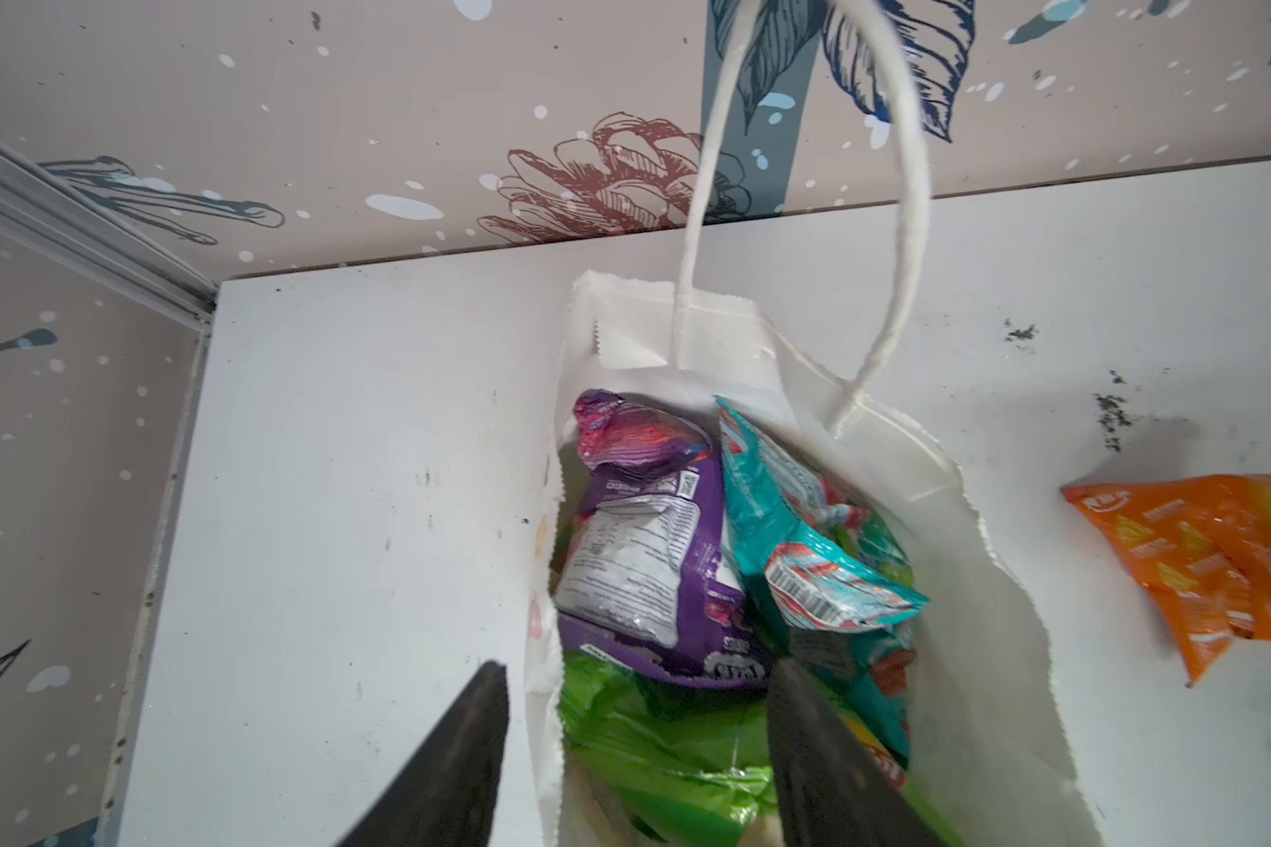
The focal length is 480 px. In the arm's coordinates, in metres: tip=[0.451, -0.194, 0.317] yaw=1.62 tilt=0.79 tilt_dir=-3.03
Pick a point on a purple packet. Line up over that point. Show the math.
Purple packet: at (648, 559)
Going straight down, the gripper lands at: (644, 635)
Error right in the picture ≈ 0.002 m
Error up in the picture ≈ 0.028 m
Picture right, in the arm's axes = (cos(yaw), sin(yaw)) = (cos(1.62), sin(1.62)) = (-0.049, 0.999)
Picture up, in the arm's axes = (-sin(yaw), cos(yaw)) = (-0.999, -0.049)
Move = error right * picture right + error up * picture up = 0.002 * (-0.049, 0.999) + 0.028 * (-0.999, -0.049) = (-0.028, 0.001) m
Goal = tip + move = (0.451, -0.194) + (-0.028, 0.001) = (0.423, -0.193) m
Distance to move = sqrt((-0.028)^2 + 0.001^2) = 0.028 m
Lined up before the move (within 0.02 m)? 0.028 >= 0.02, so no
